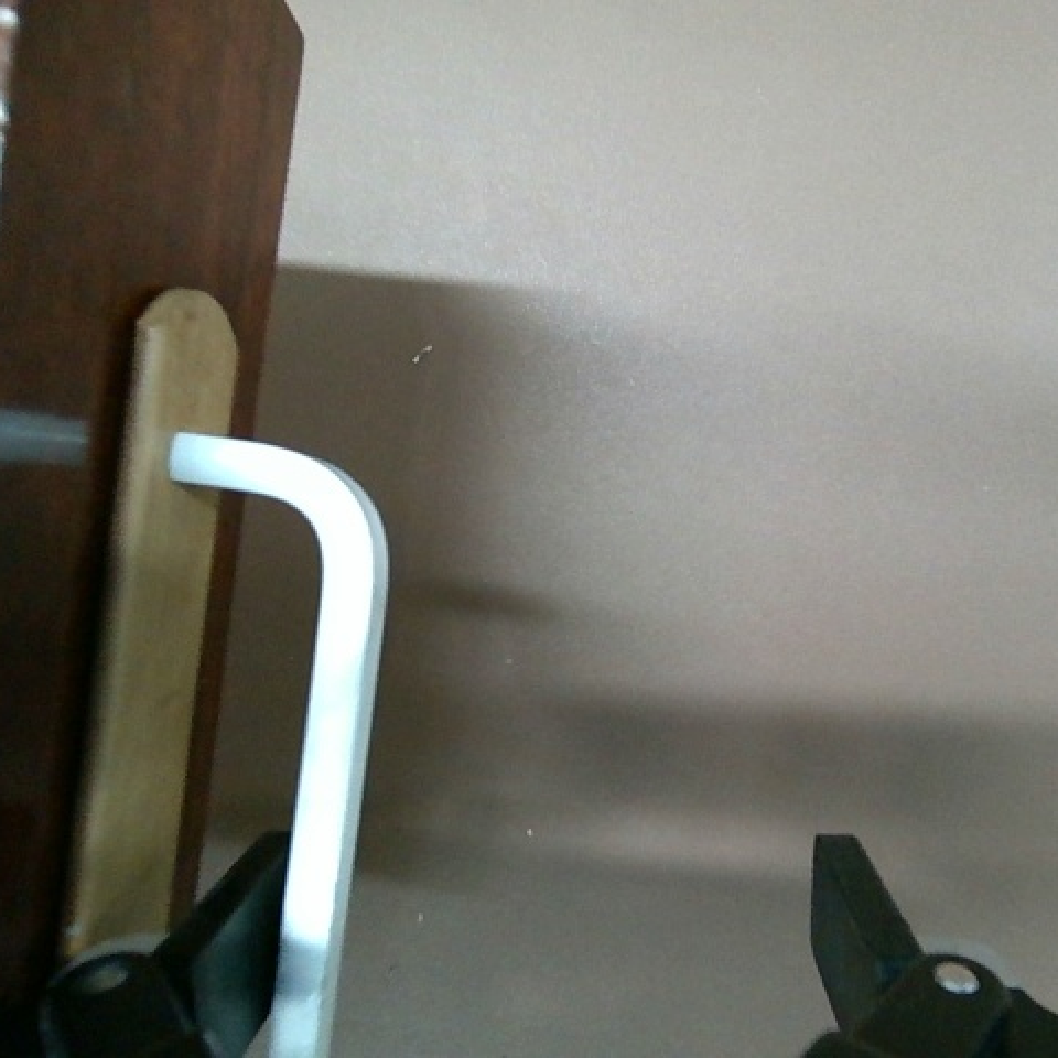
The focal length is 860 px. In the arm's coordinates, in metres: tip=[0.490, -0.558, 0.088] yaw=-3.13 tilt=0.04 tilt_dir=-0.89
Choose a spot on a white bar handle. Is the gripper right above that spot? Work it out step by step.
White bar handle: at (325, 494)
Where the gripper would land: (592, 722)
Error right in the image ≈ -0.028 m
Error up in the image ≈ 0.071 m
Image right, in the arm's axes = (cos(yaw), sin(yaw)) = (cos(-3.13), sin(-3.13)) = (-1.000, -0.012)
Image up, in the arm's axes = (-sin(yaw), cos(yaw)) = (0.012, -1.000)
Move = error right · image right + error up · image up = -0.028 · (-1.000, -0.012) + 0.071 · (0.012, -1.000) = (0.029, -0.071) m
New position = tip + move = (0.490, -0.558) + (0.029, -0.071) = (0.519, -0.629) m
Length of the move = √(0.029² + (-0.071)²) = 0.077 m
Lined up (within 0.02 m)? 0.077 ≥ 0.02, so no
